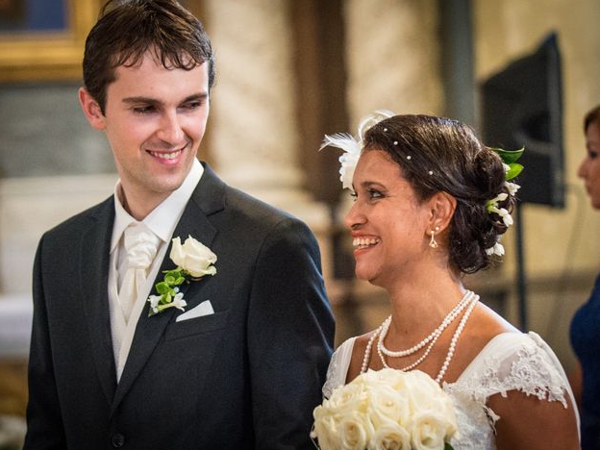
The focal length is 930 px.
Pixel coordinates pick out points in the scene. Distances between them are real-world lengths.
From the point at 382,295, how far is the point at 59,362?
4498mm

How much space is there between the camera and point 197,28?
2265 millimetres

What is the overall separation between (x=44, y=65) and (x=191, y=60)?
5.01 metres

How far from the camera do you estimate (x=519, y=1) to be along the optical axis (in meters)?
7.06

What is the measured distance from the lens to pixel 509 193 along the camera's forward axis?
2259 mm

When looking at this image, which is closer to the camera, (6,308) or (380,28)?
(6,308)

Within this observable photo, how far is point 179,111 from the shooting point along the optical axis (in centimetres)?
221

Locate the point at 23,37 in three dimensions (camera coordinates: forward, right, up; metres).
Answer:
(6.75, -2.01, 1.37)

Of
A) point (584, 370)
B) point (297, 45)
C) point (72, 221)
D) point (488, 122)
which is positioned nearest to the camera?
point (72, 221)

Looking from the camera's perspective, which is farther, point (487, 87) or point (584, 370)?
point (487, 87)

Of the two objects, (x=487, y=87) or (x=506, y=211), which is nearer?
(x=506, y=211)

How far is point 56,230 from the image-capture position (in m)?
2.54

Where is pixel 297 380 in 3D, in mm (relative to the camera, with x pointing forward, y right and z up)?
(2135, -6, -356)

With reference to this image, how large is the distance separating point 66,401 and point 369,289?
14.7 feet

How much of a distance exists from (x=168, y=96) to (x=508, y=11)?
5.42 meters

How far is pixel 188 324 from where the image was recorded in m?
2.17

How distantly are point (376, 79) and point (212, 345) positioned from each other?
5.08 m

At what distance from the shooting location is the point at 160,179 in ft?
7.30

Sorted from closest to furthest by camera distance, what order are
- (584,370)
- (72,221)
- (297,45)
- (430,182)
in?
(430,182) < (72,221) < (584,370) < (297,45)

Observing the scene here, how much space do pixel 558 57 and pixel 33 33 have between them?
4.07 m

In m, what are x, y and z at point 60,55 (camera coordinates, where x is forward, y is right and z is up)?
(6.82, -1.76, 1.25)

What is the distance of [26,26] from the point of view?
675 centimetres

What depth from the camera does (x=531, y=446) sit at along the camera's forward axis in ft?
6.40
